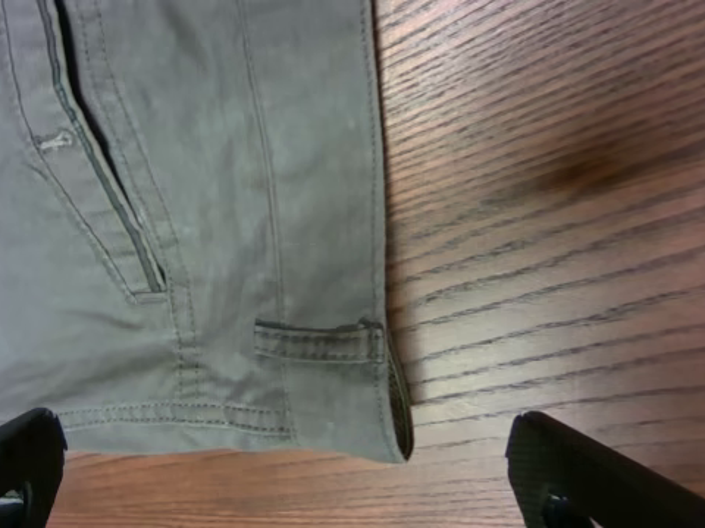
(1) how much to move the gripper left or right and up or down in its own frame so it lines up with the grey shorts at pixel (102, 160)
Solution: left by 7.4 cm; up by 2.9 cm
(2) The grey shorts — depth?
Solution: roughly 19.1 cm
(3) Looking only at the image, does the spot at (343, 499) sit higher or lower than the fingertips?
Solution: lower
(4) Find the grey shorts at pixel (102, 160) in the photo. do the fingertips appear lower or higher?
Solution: lower
